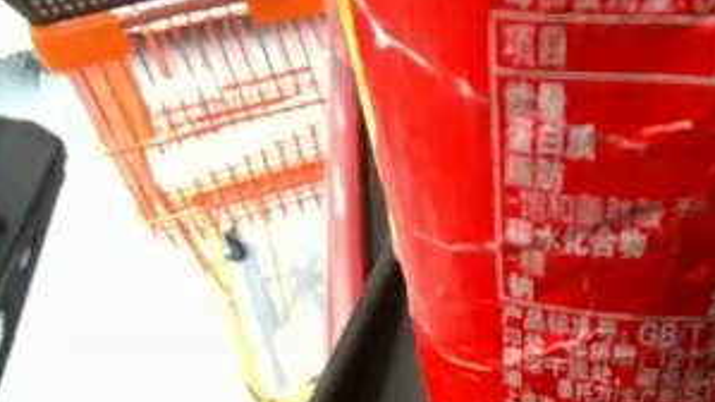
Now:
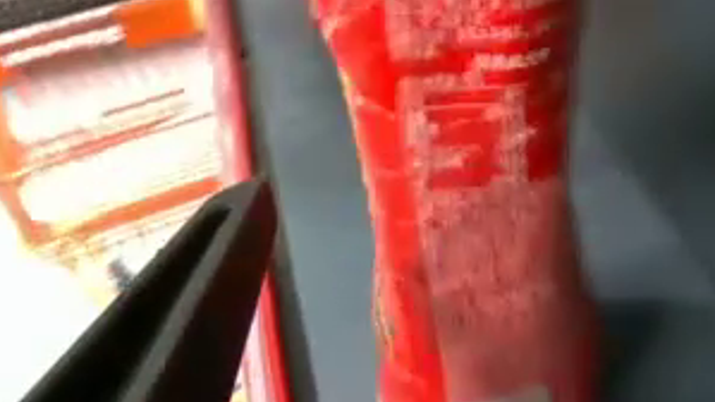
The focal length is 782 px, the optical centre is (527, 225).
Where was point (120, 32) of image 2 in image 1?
[246, 8]
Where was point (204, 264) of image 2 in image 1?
on the gripper
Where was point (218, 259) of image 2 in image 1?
on the gripper
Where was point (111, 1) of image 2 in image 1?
out of view
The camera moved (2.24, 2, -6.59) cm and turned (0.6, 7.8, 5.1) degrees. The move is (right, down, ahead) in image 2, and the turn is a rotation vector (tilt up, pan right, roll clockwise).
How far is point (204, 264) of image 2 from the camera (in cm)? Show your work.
In image 1: it moves with the camera, so can't triangulate
Estimated depth ≈ 9.7 cm
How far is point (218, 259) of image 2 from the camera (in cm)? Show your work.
In image 1: it moves with the camera, so can't triangulate
Estimated depth ≈ 9.8 cm
